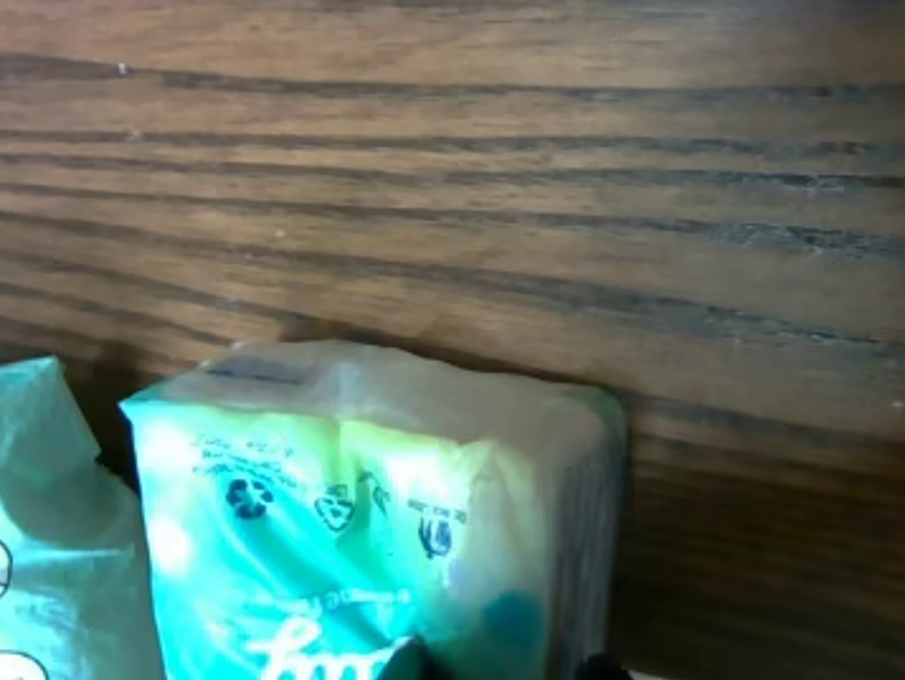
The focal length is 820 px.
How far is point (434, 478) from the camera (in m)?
0.08
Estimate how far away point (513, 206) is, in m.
0.09
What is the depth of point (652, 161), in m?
0.09
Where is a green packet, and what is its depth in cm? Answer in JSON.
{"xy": [378, 485], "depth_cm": 8.4}
